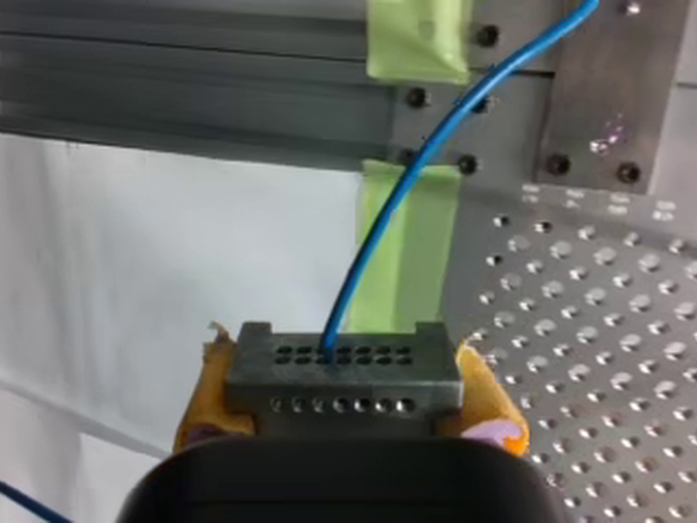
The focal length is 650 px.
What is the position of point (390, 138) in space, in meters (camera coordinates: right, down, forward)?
(0.022, -0.064, 0.342)

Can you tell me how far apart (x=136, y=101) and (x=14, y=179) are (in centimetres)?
10.6

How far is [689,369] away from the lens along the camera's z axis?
318 millimetres

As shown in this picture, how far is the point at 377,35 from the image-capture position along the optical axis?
329mm

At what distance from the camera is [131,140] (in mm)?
390

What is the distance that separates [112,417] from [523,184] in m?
0.30

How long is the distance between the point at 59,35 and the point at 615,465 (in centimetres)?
39.3

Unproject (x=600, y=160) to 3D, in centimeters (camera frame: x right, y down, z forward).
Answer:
(11.6, -4.7, 30.8)

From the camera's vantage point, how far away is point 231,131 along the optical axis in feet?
1.22

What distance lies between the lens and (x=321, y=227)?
1.182 feet

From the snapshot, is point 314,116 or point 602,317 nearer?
point 602,317

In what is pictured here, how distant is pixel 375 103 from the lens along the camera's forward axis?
34.2 cm

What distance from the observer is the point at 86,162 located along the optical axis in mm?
400

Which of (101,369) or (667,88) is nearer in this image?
(667,88)

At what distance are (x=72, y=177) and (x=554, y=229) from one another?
28.5 cm

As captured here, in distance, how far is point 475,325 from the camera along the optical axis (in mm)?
344

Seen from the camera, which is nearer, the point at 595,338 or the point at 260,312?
the point at 595,338

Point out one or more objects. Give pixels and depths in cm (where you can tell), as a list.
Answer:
- grey connector block (343, 369): 12.5 cm
- blue cable (412, 173)
